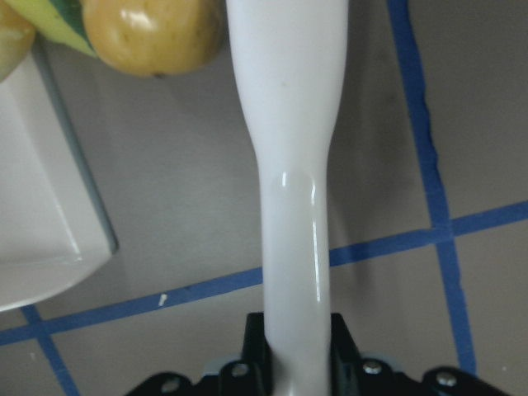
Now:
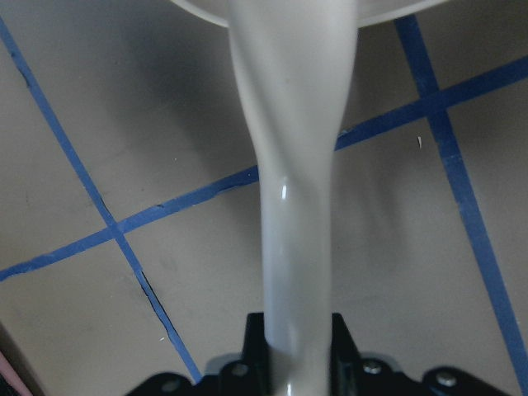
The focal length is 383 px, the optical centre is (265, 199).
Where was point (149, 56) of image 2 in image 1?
out of view
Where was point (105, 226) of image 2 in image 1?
out of view
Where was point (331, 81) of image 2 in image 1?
moved
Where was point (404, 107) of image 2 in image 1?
[15, 329]
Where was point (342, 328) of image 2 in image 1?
on the gripper
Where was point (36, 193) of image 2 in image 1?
out of view
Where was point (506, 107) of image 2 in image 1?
[92, 340]
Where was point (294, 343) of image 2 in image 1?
moved
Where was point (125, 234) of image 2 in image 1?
out of view
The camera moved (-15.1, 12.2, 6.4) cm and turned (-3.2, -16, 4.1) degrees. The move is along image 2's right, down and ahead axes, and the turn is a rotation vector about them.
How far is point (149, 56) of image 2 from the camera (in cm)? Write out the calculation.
Same point in image 1: out of view, so can't triangulate
Depth ≈ 23.9 cm
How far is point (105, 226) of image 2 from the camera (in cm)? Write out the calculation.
Same point in image 1: out of view, so can't triangulate
Depth ≈ 29.9 cm
